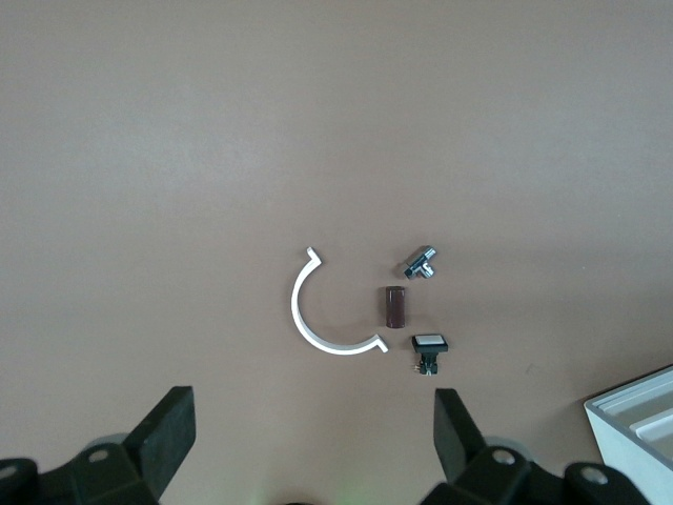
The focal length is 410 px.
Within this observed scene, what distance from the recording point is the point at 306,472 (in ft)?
2.248

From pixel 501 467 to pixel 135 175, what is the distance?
633 mm

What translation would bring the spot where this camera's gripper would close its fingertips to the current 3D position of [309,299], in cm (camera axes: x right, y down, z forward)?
(-3.7, 0.4, 47.5)

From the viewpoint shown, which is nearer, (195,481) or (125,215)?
(125,215)

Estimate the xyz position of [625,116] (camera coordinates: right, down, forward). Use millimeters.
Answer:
(432, -213, 612)

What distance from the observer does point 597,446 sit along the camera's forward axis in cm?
69.4

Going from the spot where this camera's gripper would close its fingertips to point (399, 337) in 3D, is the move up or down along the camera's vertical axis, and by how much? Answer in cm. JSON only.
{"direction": "down", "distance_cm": 6.6}

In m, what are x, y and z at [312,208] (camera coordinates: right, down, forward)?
(-0.041, -0.073, 0.618)

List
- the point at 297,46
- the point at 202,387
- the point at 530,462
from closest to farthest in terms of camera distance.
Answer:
1. the point at 530,462
2. the point at 297,46
3. the point at 202,387

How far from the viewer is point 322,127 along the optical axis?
600 mm

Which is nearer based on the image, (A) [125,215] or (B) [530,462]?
(B) [530,462]

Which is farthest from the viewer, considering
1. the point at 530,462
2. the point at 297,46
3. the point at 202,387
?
the point at 202,387

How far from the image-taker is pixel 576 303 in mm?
655

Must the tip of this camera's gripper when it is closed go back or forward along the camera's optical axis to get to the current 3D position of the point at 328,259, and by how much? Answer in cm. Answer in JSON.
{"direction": "forward", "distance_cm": 46.6}

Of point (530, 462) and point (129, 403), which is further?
point (129, 403)

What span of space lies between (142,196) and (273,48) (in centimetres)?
29.0

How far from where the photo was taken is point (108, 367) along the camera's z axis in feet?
2.123

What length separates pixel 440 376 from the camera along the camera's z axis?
0.666 meters

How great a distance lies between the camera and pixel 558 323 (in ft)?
2.162

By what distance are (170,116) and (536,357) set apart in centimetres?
68.4

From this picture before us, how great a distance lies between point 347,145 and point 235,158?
0.551 feet

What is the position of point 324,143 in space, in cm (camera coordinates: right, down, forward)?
(-2.3, -16.8, 60.4)

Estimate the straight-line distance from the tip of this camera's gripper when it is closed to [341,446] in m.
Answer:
0.575

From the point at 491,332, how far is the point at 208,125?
54.3cm

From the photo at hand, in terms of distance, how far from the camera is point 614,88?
60.5cm

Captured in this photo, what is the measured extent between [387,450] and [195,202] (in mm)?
511

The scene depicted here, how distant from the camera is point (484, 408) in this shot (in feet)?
2.223
